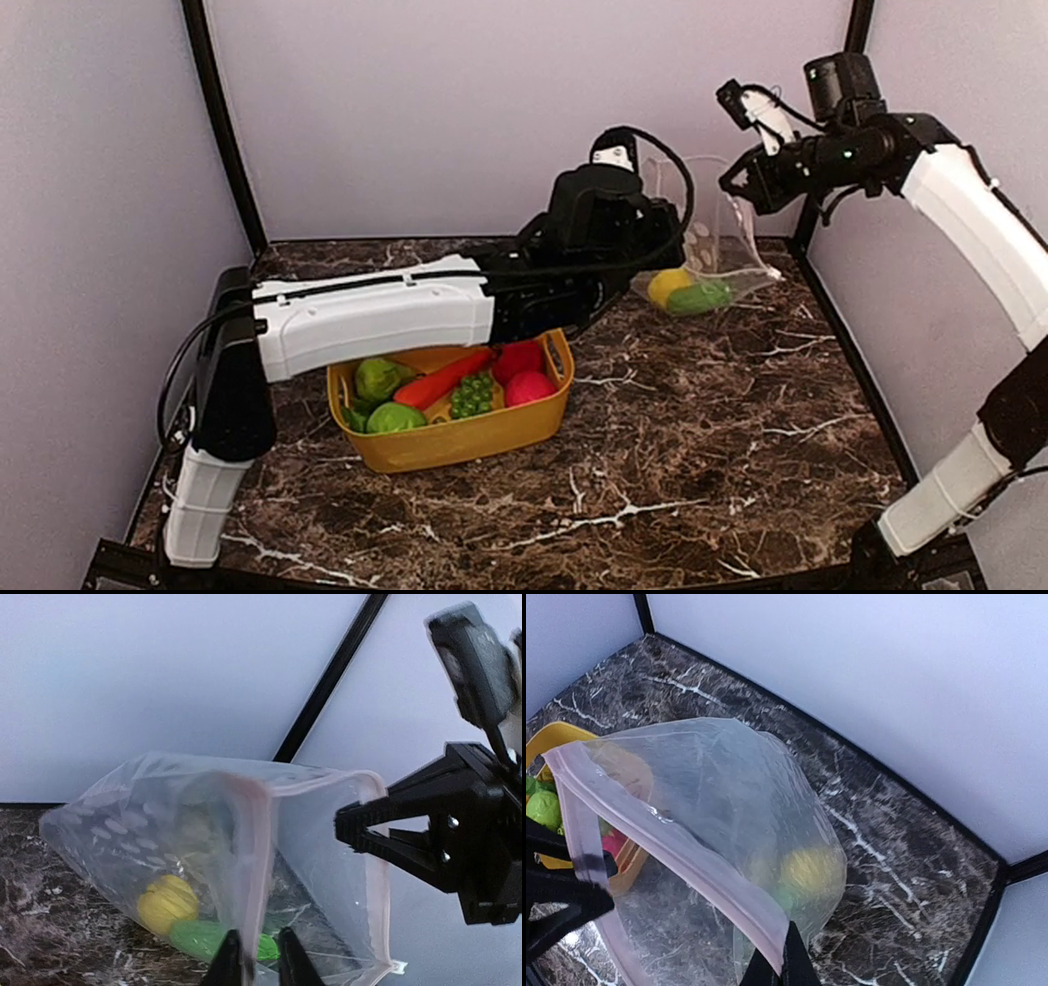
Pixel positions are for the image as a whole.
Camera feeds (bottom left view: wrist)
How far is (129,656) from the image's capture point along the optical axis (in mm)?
367

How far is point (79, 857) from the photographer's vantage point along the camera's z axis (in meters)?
0.37

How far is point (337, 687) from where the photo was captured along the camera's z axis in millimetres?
598

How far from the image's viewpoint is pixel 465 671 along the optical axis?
85 mm

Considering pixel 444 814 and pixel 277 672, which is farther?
pixel 277 672

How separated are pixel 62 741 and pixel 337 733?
551mm

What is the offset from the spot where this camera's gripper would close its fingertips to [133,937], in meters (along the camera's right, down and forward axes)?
(-0.171, 0.150, 0.238)

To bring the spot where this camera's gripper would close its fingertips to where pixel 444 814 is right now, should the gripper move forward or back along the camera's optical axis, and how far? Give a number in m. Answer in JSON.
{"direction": "forward", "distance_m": 0.025}

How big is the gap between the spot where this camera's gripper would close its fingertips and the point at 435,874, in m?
0.10

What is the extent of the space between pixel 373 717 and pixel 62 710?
579 millimetres

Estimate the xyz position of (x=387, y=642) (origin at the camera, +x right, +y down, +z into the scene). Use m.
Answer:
(0.287, -0.320, 0.500)

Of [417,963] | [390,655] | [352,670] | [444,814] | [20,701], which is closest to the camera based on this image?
[444,814]

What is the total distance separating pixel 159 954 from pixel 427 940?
47.4 cm

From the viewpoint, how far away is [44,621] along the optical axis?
258 millimetres

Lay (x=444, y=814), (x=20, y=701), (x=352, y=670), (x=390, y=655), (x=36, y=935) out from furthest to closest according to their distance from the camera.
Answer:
(x=352, y=670), (x=390, y=655), (x=20, y=701), (x=36, y=935), (x=444, y=814)

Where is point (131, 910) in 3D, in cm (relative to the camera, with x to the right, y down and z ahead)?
(-17.3, 16.9, 34.7)

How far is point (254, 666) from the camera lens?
1.627ft

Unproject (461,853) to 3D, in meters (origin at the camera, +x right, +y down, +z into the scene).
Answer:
(0.104, 0.032, 0.111)

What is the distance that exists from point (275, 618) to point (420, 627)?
0.30 metres

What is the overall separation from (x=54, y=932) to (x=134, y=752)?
0.34m

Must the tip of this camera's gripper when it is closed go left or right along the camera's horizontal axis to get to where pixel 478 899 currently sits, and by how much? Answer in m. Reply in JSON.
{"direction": "right", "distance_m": 0.105}

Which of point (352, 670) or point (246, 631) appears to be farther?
point (352, 670)

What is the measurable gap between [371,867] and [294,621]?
0.48 m

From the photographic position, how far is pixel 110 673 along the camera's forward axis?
1.206 ft

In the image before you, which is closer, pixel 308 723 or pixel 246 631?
pixel 246 631

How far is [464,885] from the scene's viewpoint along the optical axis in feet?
0.37

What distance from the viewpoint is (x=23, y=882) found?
294 mm
